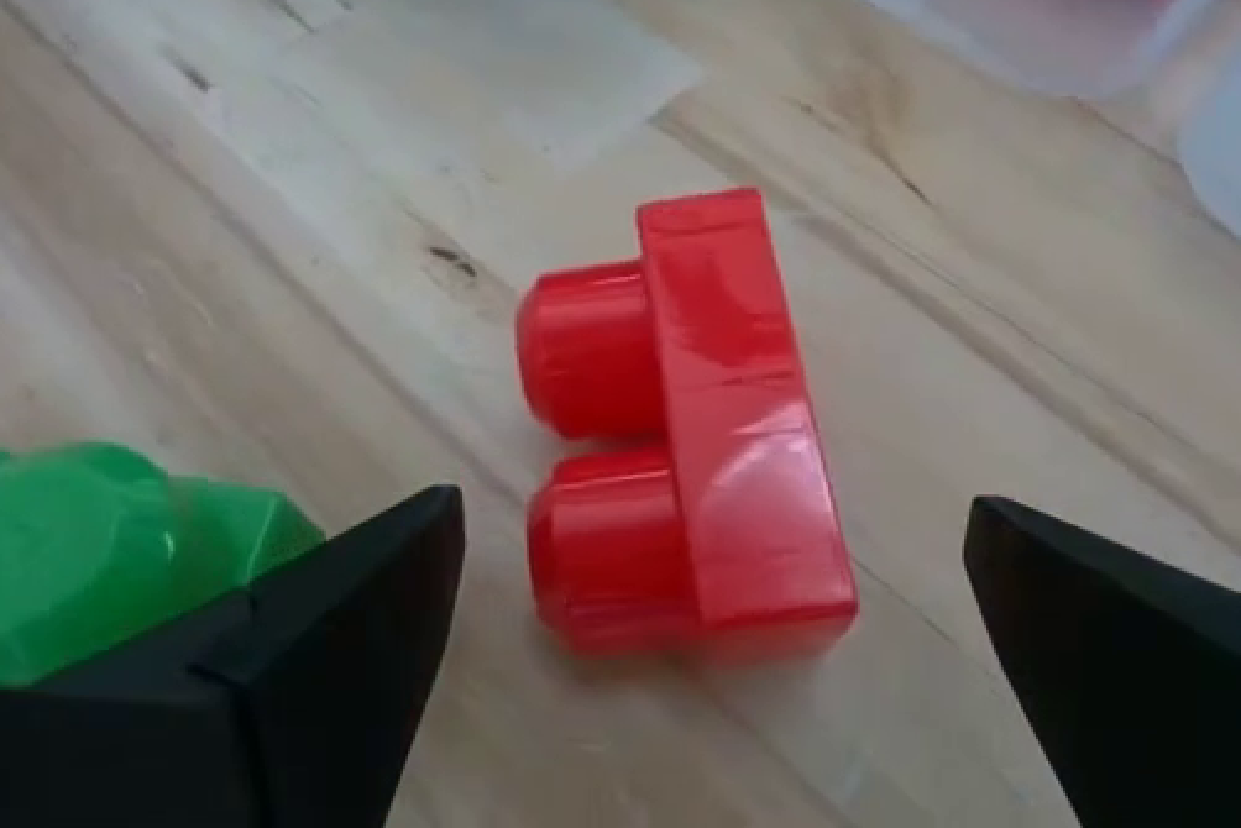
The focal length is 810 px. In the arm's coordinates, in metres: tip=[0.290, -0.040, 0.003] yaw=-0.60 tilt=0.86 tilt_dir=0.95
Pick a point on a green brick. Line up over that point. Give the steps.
Green brick: pixel (25, 559)
Going straight down, the gripper lands at: (722, 521)
Error right in the image: about -0.075 m
Error up in the image: about -0.013 m
Image right, in the arm's axes = (cos(yaw), sin(yaw)) = (cos(-0.60), sin(-0.60)) = (0.825, -0.565)
Image up, in the arm's axes = (-sin(yaw), cos(yaw)) = (0.565, 0.825)
Move = error right * image right + error up * image up = -0.075 * (0.825, -0.565) + (-0.013) * (0.565, 0.825) = (-0.069, 0.032) m
Target = tip + move = (0.290, -0.040) + (-0.069, 0.032) = (0.221, -0.008) m
Distance to move = sqrt((-0.069)^2 + 0.032^2) = 0.076 m
Lined up before the move (within 0.02 m)? 0.076 >= 0.02, so no
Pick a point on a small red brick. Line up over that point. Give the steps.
Small red brick: pixel (693, 460)
Going straight down, the gripper lands at: (722, 521)
Error right in the image: about -0.005 m
Error up in the image: about 0.002 m
Image right, in the arm's axes = (cos(yaw), sin(yaw)) = (cos(-0.60), sin(-0.60)) = (0.825, -0.565)
Image up, in the arm's axes = (-sin(yaw), cos(yaw)) = (0.565, 0.825)
Move = error right * image right + error up * image up = -0.005 * (0.825, -0.565) + 0.002 * (0.565, 0.825) = (-0.003, 0.004) m
Target = tip + move = (0.290, -0.040) + (-0.003, 0.004) = (0.287, -0.036) m
Distance to move = sqrt((-0.003)^2 + 0.004^2) = 0.005 m
Lined up before the move (within 0.02 m)? 0.005 < 0.02, so yes
